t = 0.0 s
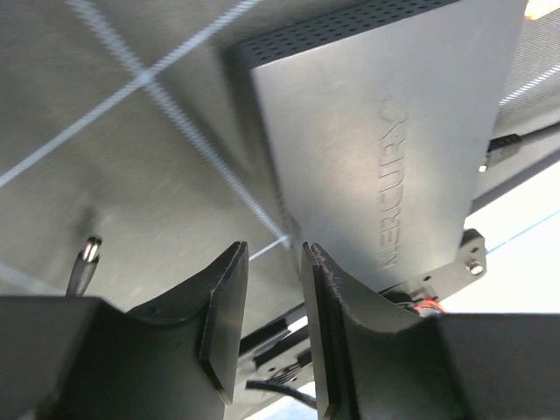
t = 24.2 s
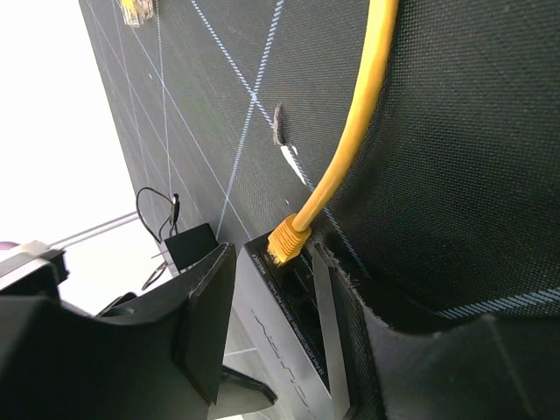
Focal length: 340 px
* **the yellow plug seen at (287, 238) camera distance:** 14.2 cm
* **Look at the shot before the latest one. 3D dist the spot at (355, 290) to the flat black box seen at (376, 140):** 6.6 cm
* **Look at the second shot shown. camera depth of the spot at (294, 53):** 11.5 cm
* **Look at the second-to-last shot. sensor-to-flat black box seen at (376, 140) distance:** 13.4 cm
